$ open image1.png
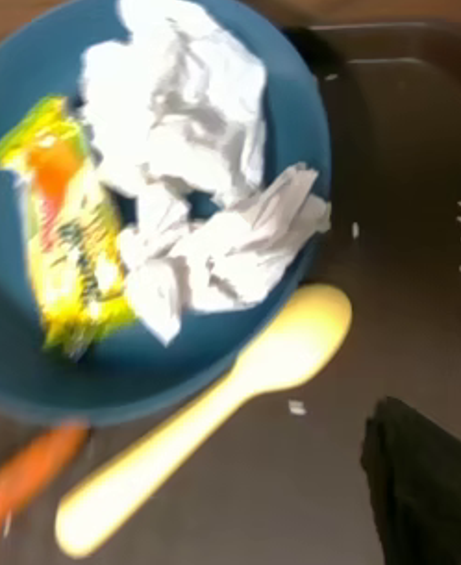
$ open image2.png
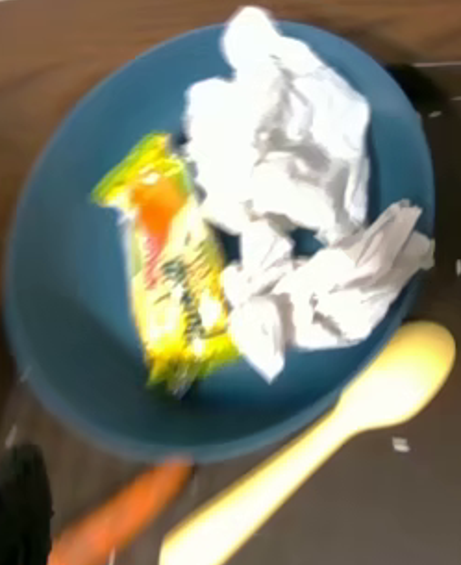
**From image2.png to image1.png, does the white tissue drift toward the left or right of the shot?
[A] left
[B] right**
[A]

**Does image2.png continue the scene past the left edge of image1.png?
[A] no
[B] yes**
[B]

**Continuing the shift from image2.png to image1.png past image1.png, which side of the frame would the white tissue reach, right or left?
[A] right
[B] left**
[B]

